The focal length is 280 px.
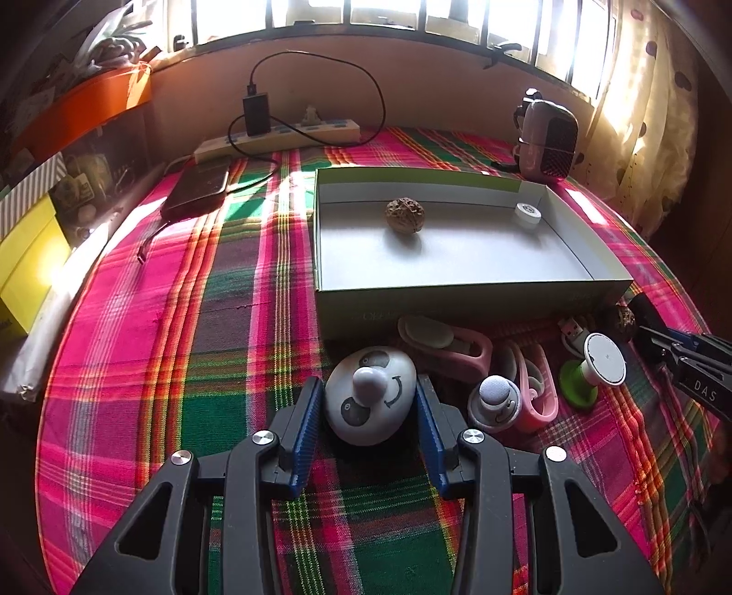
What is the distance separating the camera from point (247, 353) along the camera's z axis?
14.0cm

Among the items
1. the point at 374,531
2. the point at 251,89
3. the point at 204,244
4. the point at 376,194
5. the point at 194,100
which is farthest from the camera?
the point at 194,100

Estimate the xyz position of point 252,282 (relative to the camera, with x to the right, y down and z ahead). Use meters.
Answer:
(-0.073, -0.018, 0.171)

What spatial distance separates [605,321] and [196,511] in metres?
0.265

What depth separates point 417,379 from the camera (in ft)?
0.375

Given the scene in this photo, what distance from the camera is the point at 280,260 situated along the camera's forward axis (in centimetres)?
18.9

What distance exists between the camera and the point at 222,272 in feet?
0.585

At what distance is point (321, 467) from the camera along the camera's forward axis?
0.347 ft

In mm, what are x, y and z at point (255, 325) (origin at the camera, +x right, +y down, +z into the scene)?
(-62, 8, 152)

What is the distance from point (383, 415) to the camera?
0.102 metres

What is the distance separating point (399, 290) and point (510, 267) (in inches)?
4.76

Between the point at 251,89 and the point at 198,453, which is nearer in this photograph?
the point at 198,453

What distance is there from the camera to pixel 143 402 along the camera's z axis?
113 millimetres

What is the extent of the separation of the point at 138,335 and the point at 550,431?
0.821 ft

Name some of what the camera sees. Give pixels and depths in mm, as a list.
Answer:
- walnut (405, 215): 194 mm
- shallow green box (458, 302): 136 mm
- power strip (279, 137): 339 mm
- white cap (527, 214): 217 mm
- dark phone (197, 190): 241 mm

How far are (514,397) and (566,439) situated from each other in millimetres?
49

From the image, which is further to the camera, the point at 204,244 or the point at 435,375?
the point at 204,244

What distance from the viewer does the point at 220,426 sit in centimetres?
11.3
